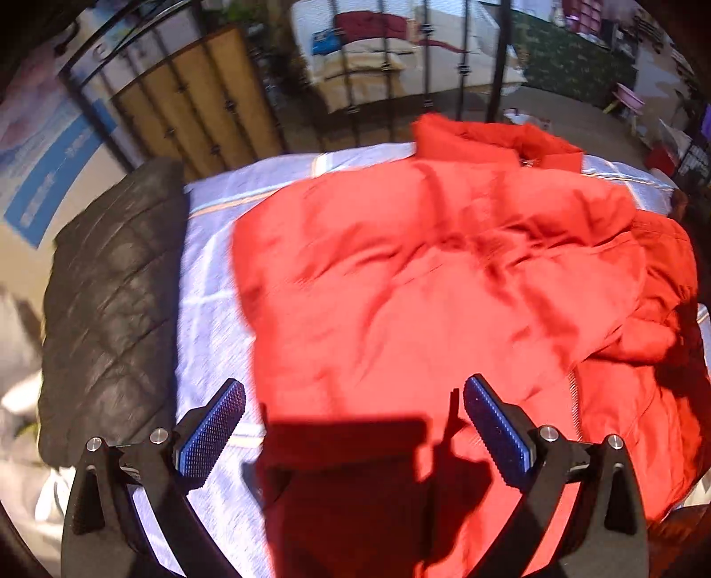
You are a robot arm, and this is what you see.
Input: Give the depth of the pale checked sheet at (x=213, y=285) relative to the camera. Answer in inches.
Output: 13.1 inches
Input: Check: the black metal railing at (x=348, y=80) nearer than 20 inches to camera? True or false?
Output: False
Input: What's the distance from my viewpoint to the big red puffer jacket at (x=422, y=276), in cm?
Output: 21.7 centimetres
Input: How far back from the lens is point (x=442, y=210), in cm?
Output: 22.1 centimetres
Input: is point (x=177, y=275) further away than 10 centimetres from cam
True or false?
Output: True
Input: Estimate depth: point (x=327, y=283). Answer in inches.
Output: 8.3 inches
